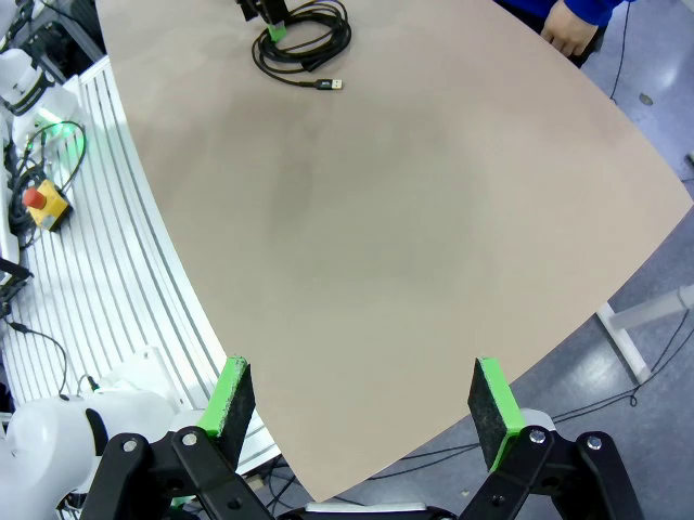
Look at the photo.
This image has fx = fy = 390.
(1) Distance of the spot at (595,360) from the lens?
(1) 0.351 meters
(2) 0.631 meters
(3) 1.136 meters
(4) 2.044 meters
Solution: 3
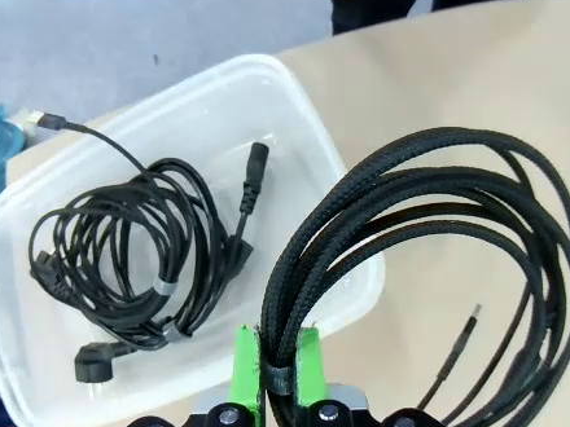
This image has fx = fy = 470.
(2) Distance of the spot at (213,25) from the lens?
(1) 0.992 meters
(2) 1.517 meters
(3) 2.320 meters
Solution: 2
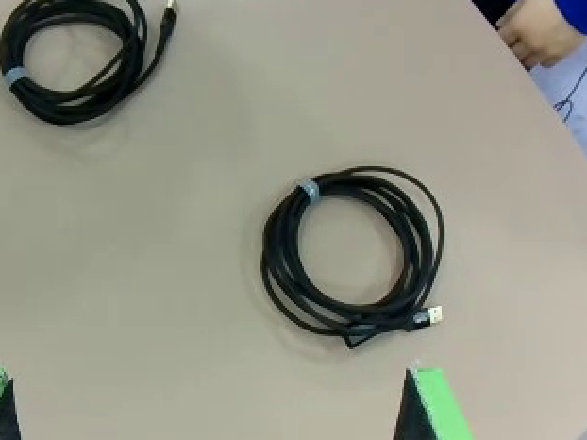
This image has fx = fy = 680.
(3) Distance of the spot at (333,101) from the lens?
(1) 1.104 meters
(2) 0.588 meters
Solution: 2
